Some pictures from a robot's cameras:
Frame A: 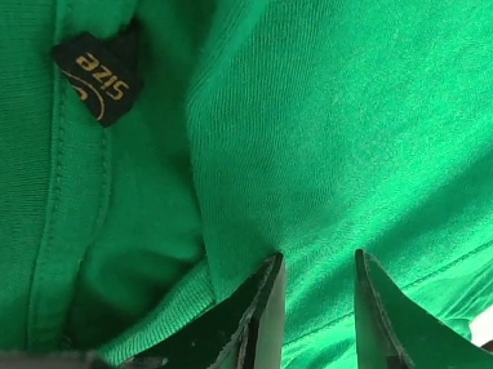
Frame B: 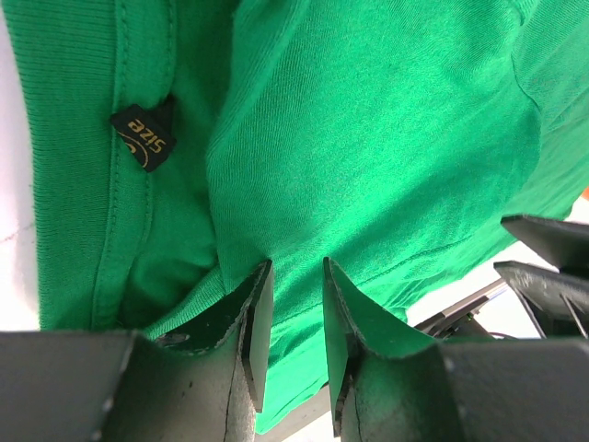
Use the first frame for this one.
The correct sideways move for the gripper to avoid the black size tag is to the right.
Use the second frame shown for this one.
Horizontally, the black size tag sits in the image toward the left.
